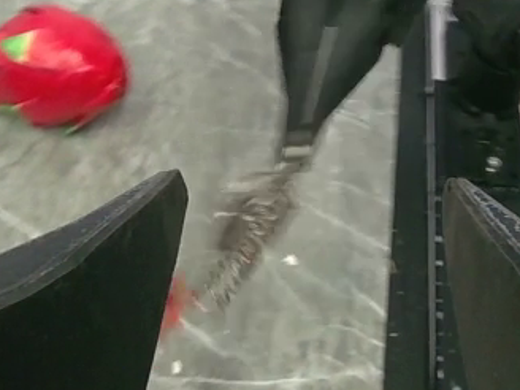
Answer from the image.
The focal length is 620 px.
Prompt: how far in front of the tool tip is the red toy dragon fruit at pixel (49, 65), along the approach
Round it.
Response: 23 cm

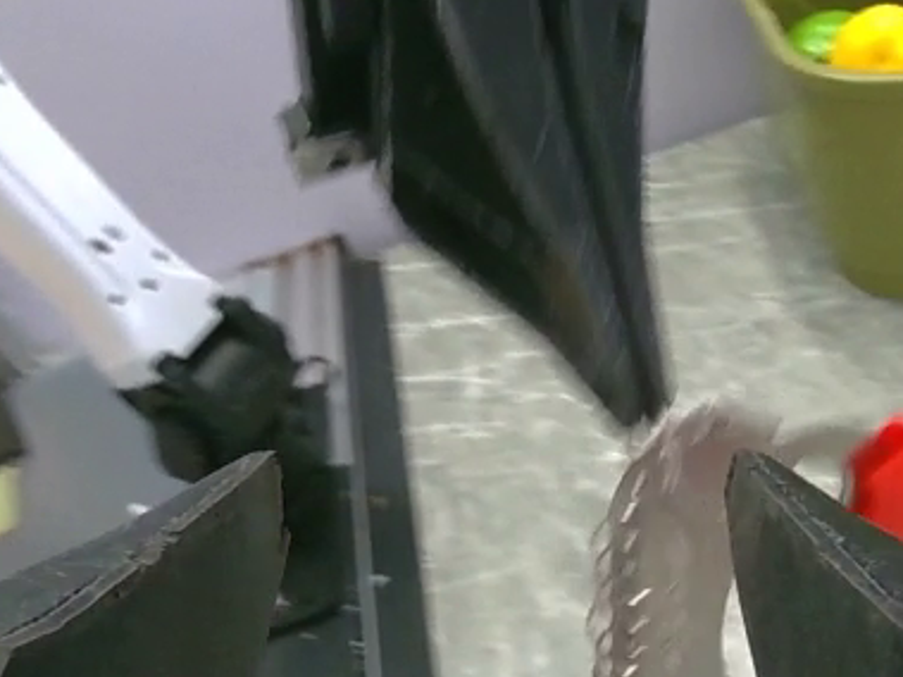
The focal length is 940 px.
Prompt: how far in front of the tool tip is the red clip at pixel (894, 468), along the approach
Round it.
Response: 5 cm

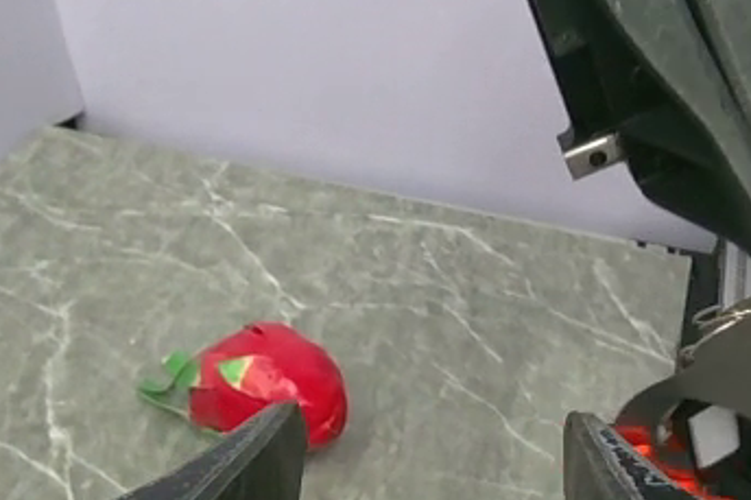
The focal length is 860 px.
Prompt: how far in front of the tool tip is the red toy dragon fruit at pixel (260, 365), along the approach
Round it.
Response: 25 cm

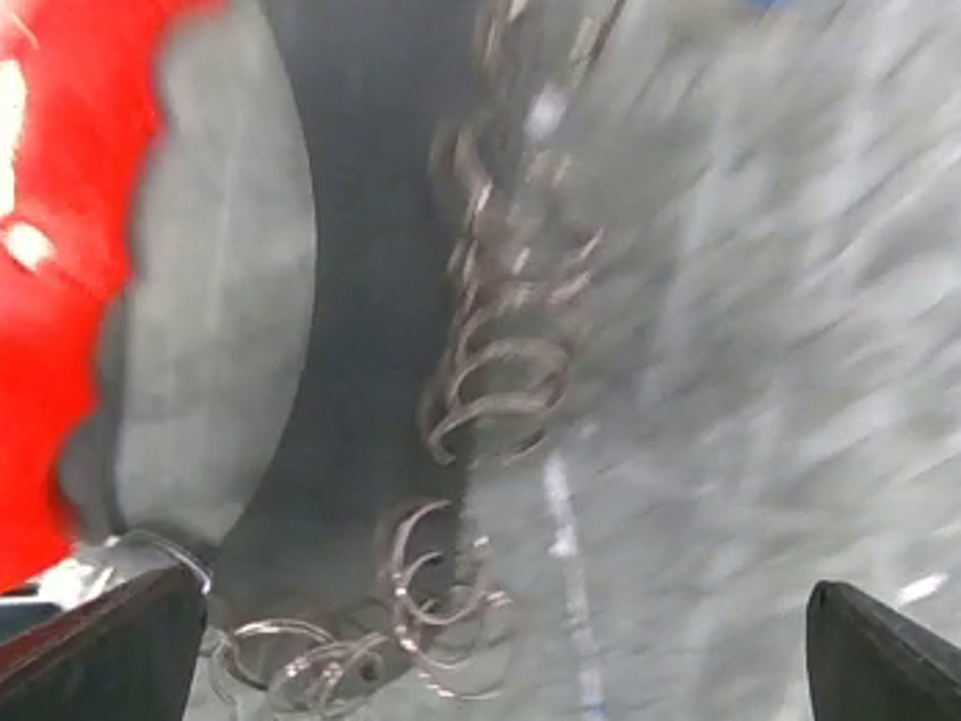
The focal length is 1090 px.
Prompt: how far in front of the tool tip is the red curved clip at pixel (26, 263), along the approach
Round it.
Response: 5 cm

